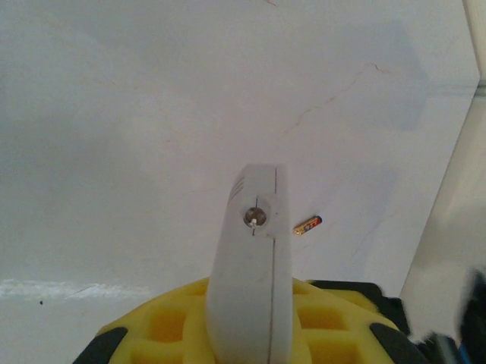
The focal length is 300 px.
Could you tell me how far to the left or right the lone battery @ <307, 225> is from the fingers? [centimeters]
7.2 centimeters to the right
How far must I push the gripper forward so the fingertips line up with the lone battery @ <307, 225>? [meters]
0.223 meters
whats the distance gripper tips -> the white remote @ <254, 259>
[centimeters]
3.5 centimeters
